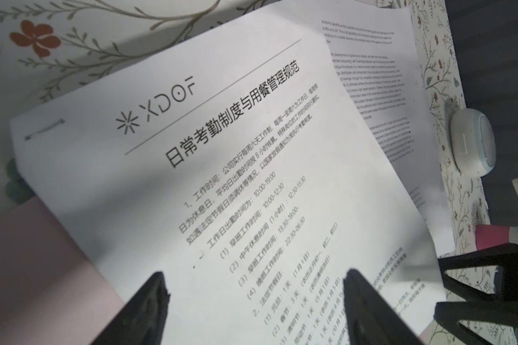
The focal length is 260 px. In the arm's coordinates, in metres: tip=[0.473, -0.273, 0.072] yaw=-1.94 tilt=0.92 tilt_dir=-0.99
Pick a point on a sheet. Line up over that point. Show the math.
Sheet: at (209, 168)
Spot straight below the gripper: (196, 264)
Error right in the image ~ 0.006 m
Error up in the image ~ 0.045 m
Image right, in the arm's axes = (cos(yaw), sin(yaw)) = (cos(-1.94), sin(-1.94)) = (-0.361, -0.933)
Image up, in the arm's axes = (-sin(yaw), cos(yaw)) = (0.933, -0.361)
Move = error right * image right + error up * image up = 0.006 * (-0.361, -0.933) + 0.045 * (0.933, -0.361) = (0.040, -0.022) m
Target = tip + move = (0.473, -0.273) + (0.040, -0.022) = (0.513, -0.295) m
Length of the move = sqrt(0.040**2 + (-0.022)**2) = 0.046 m
Lined up before the move (within 0.02 m)? 0.046 >= 0.02, so no
